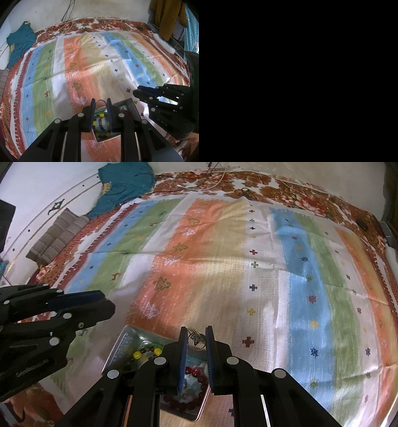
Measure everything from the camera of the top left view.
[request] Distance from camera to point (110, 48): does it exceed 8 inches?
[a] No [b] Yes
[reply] b
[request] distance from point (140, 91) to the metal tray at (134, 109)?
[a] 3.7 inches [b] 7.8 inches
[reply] a
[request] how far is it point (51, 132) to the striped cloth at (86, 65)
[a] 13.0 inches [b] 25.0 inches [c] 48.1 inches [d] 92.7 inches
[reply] a
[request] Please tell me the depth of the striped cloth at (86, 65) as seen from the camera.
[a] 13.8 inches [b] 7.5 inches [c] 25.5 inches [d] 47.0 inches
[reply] a
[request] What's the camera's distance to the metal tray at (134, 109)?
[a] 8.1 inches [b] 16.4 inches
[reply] a
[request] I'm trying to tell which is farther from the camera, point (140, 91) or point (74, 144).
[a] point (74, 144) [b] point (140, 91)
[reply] b
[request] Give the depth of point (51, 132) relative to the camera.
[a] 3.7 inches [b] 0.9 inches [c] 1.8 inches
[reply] c
